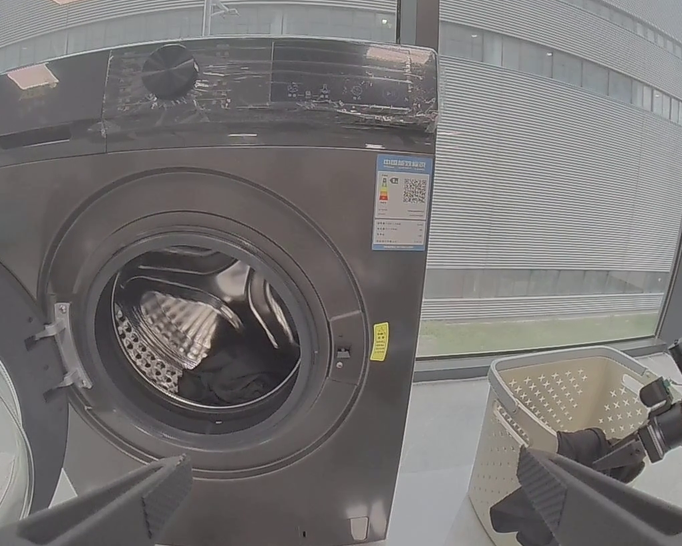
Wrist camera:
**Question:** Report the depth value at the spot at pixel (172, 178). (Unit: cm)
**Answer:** 36.1 centimeters

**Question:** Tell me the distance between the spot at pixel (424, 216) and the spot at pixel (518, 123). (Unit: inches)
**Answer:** 33.9 inches

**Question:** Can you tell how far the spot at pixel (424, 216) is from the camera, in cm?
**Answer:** 40.4 centimeters

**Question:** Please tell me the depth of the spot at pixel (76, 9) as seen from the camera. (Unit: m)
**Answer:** 0.767 meters

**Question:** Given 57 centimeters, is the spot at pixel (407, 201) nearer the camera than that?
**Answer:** yes

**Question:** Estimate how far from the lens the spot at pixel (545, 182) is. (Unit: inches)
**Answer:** 41.8 inches

